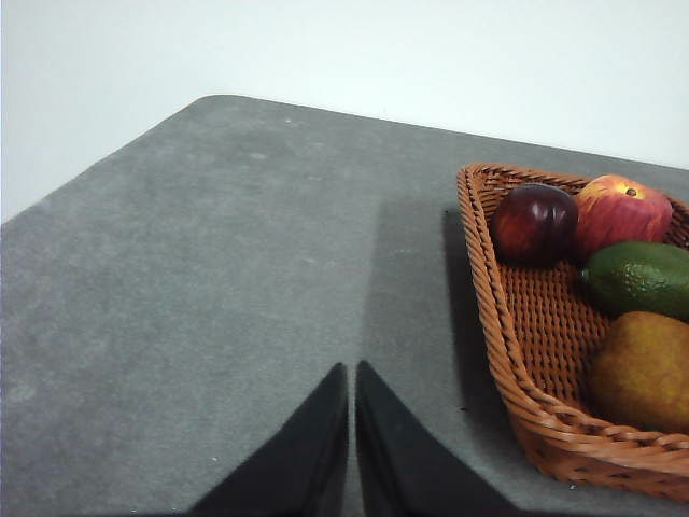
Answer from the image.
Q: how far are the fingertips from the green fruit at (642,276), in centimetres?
27.1 cm

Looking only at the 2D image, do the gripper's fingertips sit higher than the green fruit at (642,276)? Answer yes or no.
no

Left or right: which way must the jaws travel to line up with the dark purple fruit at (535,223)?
right

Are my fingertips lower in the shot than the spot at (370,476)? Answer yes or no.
no

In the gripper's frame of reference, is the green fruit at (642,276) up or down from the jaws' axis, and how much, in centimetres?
5.1 cm down

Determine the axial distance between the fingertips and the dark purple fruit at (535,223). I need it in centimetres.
23.7 cm

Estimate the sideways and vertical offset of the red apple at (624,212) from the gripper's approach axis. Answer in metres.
0.195 m to the right, then 0.021 m down

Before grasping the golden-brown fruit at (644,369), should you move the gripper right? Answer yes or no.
yes

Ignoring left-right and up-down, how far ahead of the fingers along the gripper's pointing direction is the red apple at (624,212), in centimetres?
23.8 cm

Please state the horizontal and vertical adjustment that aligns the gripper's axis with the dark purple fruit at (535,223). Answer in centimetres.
13.1 cm to the right, then 2.9 cm down

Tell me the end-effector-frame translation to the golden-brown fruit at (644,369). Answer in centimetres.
14.3 cm to the right, then 6.6 cm down, then 10.4 cm forward

